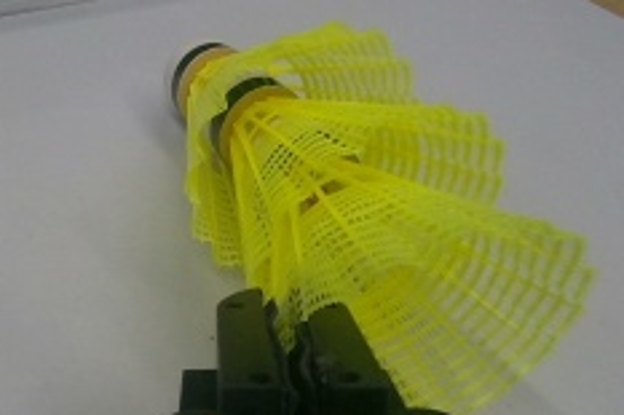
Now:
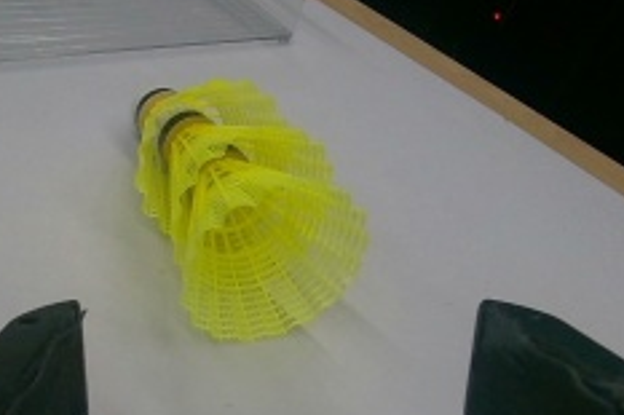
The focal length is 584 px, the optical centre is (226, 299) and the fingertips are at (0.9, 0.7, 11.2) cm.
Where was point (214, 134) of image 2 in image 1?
[301, 116]
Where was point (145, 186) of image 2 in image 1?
[195, 191]
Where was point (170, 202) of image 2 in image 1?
[236, 220]
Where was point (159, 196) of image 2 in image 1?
[212, 207]
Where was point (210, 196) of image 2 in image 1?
[313, 224]
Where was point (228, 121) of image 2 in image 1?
[316, 94]
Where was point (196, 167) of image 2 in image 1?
[280, 169]
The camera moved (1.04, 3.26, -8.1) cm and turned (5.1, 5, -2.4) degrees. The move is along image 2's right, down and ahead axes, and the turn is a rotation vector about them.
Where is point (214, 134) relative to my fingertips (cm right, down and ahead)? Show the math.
Match in image 1: (301, 116)
Lens distortion: small
Corrected for the turn = (301, 116) rotated by (-5.1, -5, 2.4) degrees = (255, 175)
Shift in x = 255 - 214 = 41 px
Pixels from centre = 255 - 226 = 29 px
Depth = (focal length * move right - pixels from centre * move ahead) / shift = (584 * 1.04 - 29 * (-8.1)) / 41 = (607.36 - (-234.9)) / 41 = 842.26 / 41 = 20.5 cm
Right of the camera = (x - centre x) * depth / focal length = (214 - 226) * 20.5 / 584 = -0.4 cm
Down from the camera = (y - centre y) * depth / focal length = (134 - 299) * 20.5 / 584 = -5.8 cm
From the fingertips = (right, down, depth) - fingertips = (-0.4, -5.8, 20.5) - (0.9, 0.7, 11.2) = (-1.3, -6.5, 9.3) cm
Between the fingers? no
